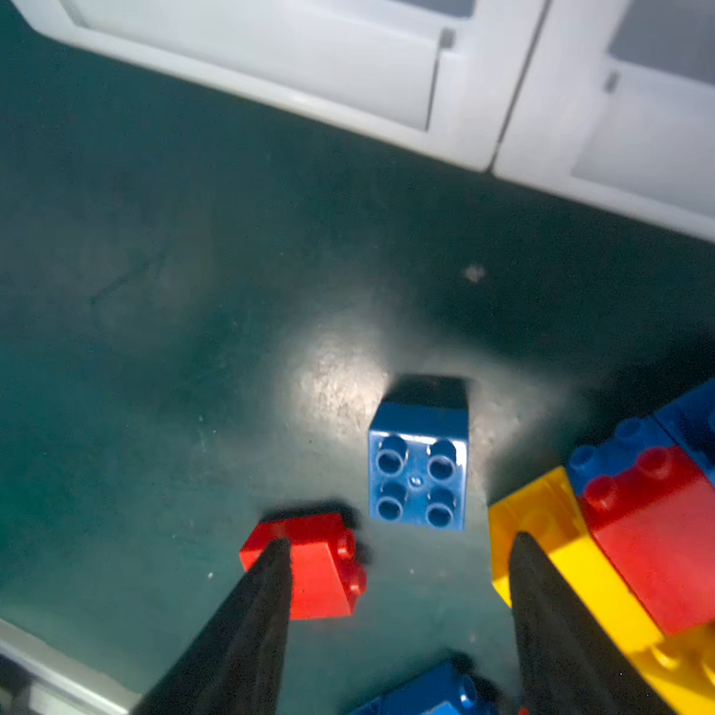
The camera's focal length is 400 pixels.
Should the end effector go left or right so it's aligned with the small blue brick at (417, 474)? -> Hmm, right.
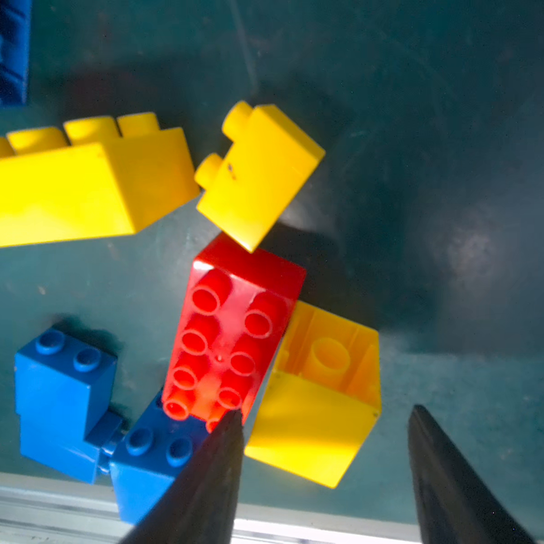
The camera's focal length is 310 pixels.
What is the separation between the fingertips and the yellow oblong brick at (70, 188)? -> Roughly 9.0cm.
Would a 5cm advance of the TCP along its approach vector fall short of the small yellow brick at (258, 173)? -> No.
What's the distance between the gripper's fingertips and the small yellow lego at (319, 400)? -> Around 1.1cm to the small yellow lego at (319, 400).
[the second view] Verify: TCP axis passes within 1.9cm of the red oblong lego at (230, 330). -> No.
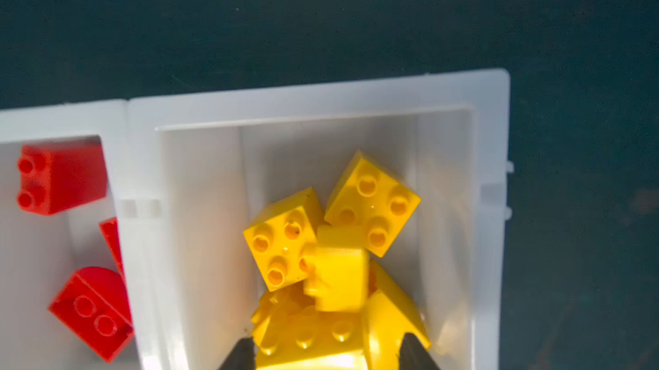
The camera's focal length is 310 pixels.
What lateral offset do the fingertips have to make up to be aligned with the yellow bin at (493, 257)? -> From here, 5.9cm right.
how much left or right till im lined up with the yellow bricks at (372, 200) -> Maybe 2.5cm right.
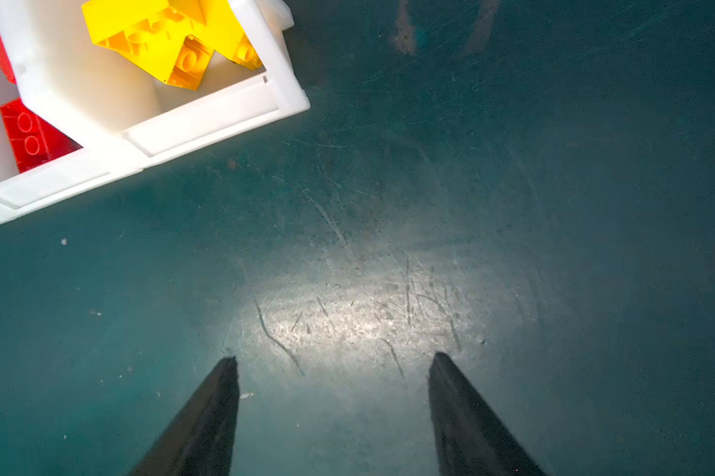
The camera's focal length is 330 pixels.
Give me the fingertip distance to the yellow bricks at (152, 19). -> 17.8cm, roughly.
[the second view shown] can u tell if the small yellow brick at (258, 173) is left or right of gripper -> Hmm, left.
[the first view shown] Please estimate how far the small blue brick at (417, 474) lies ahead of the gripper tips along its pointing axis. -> 3.3cm.
